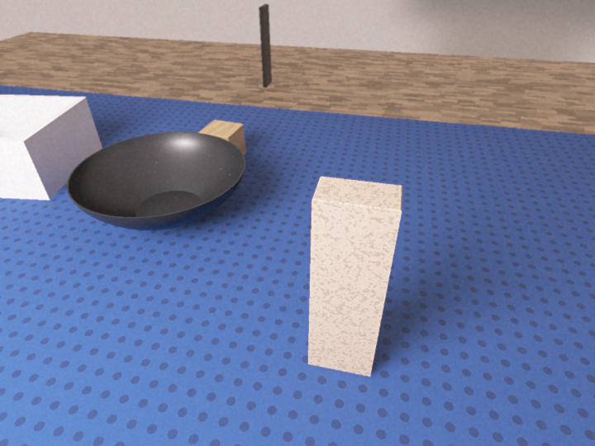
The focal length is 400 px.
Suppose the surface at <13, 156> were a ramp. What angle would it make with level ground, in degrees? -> 90°.
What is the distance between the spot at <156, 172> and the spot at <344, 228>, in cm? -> 37.9 cm.
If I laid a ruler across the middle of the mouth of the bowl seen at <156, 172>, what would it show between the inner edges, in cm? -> 19.5 cm.
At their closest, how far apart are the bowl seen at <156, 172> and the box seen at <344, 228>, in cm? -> 16.2 cm.
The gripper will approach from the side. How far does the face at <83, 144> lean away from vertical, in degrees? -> 0°.
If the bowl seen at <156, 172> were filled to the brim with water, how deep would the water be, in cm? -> 5.7 cm.
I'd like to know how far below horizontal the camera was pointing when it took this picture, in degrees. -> 37°.
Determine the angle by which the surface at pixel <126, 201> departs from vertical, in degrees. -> 56°.
